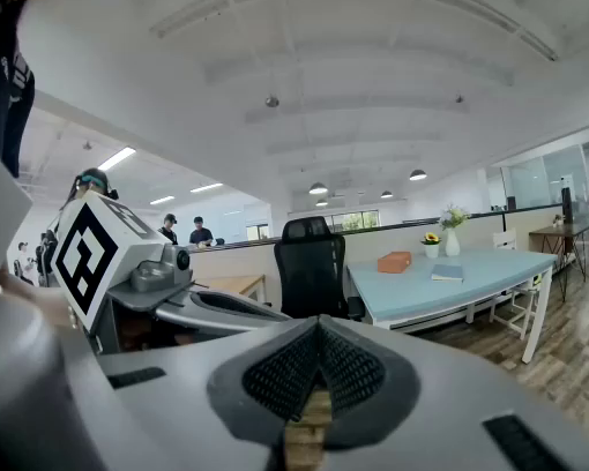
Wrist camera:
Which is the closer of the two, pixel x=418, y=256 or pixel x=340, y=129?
Pixel x=418, y=256.
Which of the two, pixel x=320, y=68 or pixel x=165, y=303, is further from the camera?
Pixel x=320, y=68.
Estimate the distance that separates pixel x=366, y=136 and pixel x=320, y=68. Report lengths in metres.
2.51 m.
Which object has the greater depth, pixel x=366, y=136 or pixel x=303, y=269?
Pixel x=366, y=136.
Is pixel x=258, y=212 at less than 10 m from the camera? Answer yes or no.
Yes.
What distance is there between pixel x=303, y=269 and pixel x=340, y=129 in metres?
3.95 m.
